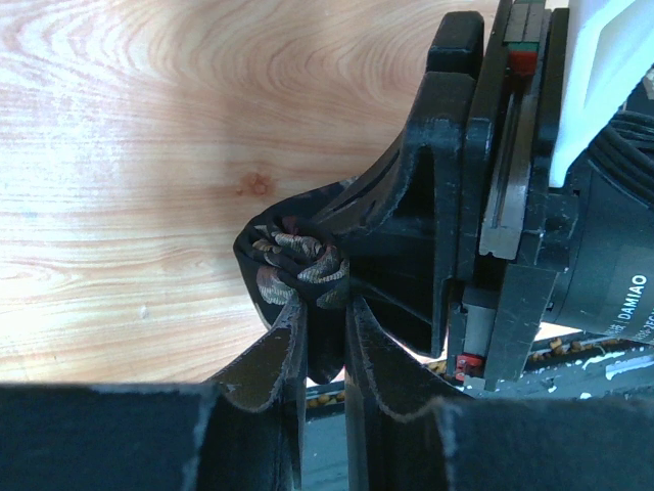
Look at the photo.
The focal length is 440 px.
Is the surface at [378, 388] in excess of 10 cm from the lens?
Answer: no
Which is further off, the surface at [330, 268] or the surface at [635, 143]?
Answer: the surface at [330, 268]
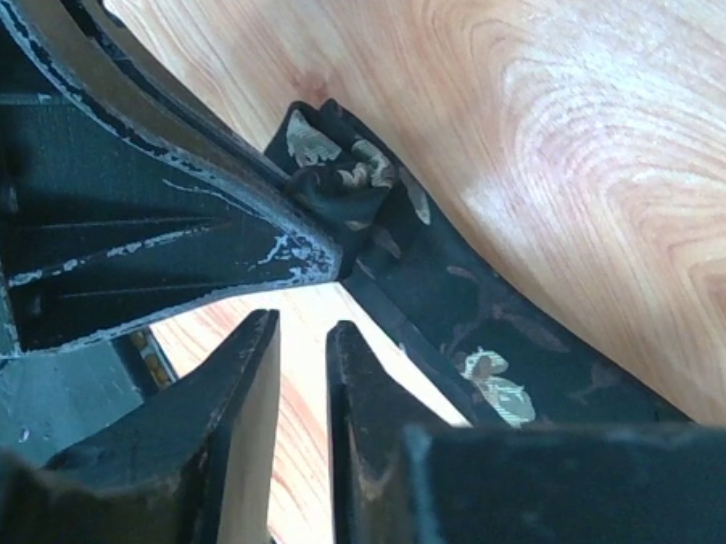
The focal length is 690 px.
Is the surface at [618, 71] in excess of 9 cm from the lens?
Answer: yes
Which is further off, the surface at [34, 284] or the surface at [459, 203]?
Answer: the surface at [459, 203]
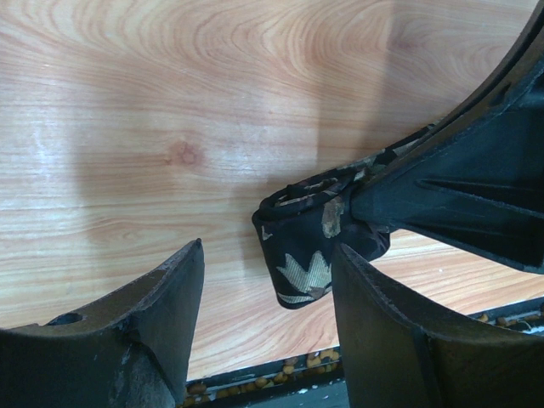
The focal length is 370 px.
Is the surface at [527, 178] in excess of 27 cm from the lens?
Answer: no
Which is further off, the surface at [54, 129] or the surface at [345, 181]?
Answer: the surface at [345, 181]
